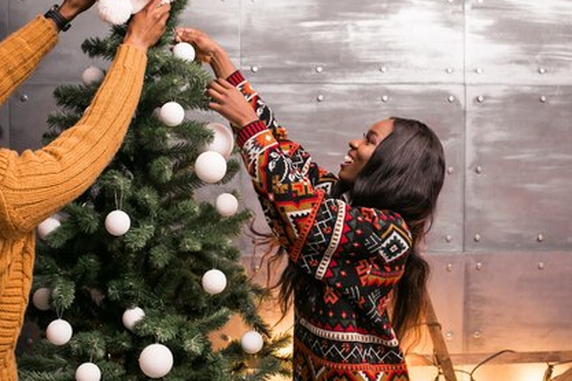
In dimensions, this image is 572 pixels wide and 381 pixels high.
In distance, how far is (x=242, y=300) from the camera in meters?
2.28

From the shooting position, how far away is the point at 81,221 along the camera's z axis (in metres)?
2.03

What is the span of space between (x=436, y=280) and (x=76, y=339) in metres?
1.59

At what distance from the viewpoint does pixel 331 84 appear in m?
3.08

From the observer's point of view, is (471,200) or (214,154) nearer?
(214,154)

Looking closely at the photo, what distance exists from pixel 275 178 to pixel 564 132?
1633mm

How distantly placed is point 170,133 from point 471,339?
5.52ft

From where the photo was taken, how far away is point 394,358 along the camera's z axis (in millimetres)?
2244

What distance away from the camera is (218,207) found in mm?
2144

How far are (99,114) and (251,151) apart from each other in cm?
43

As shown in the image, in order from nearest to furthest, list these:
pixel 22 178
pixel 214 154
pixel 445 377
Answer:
1. pixel 22 178
2. pixel 214 154
3. pixel 445 377

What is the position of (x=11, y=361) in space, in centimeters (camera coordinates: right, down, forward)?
(-63, 39, 185)

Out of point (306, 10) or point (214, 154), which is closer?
point (214, 154)

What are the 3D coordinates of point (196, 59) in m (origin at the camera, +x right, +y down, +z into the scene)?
(-0.26, -0.38, 2.41)

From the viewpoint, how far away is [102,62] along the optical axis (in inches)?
116

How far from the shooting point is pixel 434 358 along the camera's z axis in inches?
118

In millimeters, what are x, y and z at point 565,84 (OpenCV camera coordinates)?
(1067, -405, 3210)

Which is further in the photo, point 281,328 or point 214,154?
point 281,328

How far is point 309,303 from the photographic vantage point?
2.22m

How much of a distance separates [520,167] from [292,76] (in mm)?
945

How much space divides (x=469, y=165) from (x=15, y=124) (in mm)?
1703

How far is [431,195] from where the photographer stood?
2.25m

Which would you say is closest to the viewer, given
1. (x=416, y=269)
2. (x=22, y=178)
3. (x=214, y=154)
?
(x=22, y=178)
